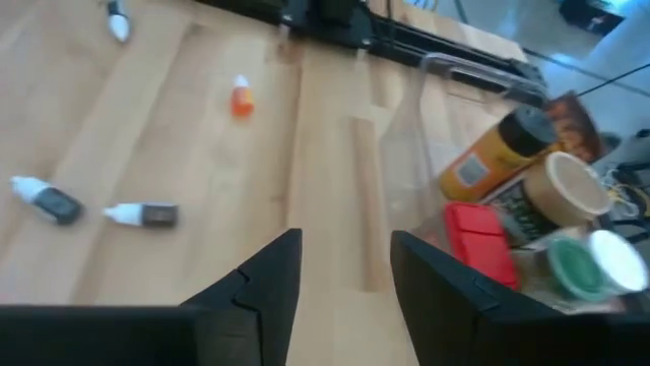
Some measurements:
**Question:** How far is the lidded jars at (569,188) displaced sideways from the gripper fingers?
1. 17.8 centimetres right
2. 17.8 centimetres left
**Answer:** 1. 17.8 centimetres right

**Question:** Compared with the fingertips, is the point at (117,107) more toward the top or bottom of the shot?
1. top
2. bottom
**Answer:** 1. top

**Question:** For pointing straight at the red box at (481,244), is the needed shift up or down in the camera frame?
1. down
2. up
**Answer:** 1. down

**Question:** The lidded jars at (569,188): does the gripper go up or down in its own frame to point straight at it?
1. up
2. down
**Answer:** 2. down

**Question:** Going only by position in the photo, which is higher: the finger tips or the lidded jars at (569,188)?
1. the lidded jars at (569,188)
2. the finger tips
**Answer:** 1. the lidded jars at (569,188)

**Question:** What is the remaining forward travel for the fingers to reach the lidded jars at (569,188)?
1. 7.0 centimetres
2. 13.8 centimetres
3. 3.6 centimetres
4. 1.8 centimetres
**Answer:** 2. 13.8 centimetres

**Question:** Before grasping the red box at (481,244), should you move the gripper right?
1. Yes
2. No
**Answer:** 1. Yes

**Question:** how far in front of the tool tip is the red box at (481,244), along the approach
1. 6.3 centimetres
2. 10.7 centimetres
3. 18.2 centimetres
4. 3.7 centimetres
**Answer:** 2. 10.7 centimetres

